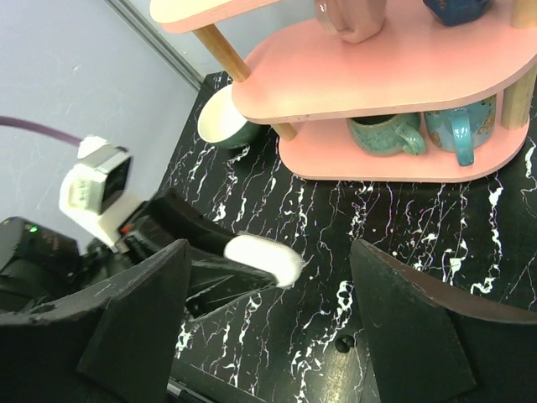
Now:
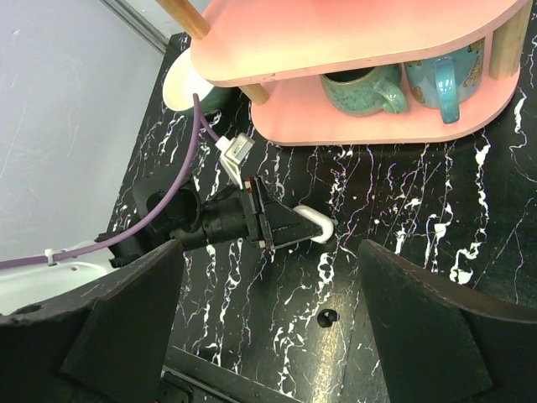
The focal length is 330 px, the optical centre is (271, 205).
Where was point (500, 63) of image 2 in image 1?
[511, 115]
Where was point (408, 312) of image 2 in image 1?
on the gripper
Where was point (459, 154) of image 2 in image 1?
[473, 194]
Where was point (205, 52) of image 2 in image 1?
[244, 93]
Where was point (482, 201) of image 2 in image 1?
[495, 238]
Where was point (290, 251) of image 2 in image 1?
[311, 277]
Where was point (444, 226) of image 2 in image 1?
[459, 260]
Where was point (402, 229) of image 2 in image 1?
[419, 262]
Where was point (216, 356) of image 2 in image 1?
[234, 377]
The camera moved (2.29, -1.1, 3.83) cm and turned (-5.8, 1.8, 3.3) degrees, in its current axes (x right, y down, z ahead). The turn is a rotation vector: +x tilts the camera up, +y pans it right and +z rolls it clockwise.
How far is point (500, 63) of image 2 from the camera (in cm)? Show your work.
Same point in image 1: (511, 115)
Lens distortion: small
Corrected for the turn = (511, 115) rotated by (5.8, -1.8, -3.3) degrees = (497, 67)
Parallax in y = 67 − 63 = 4 px, too small to triangulate
Depth ≈ 38.1 cm
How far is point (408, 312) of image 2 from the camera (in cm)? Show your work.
Same point in image 1: it moves with the camera, so can't triangulate
Depth ≈ 9.5 cm
